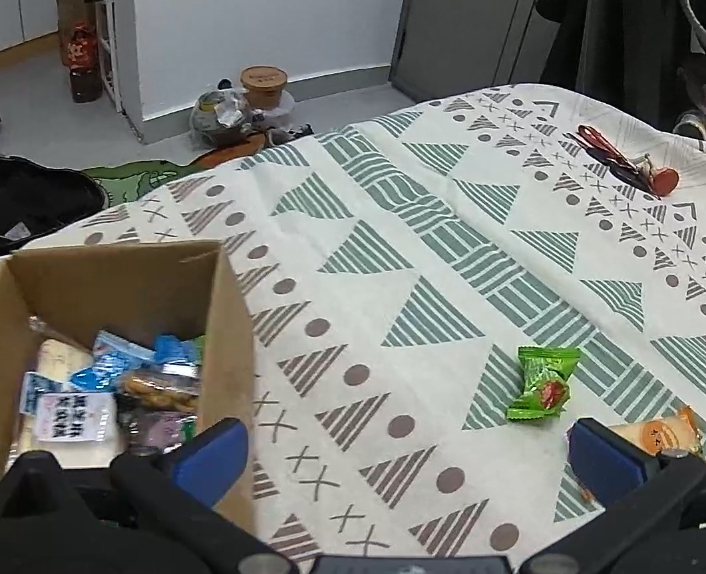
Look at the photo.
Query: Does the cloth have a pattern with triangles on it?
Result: Yes, it does.
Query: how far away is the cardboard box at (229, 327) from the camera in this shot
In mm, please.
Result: 257
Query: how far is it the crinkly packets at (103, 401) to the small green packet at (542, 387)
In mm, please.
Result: 266
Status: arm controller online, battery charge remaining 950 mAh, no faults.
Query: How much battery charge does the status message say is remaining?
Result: The status message says 950 mAh is remaining.
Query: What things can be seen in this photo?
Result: Cardboard box, wrapped snacks, patterned cloth, plastic bag, bottle, gripper.
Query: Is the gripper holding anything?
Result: No, its jaws are open and not gripping anything.
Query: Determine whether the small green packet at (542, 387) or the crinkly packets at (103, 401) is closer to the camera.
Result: crinkly packets
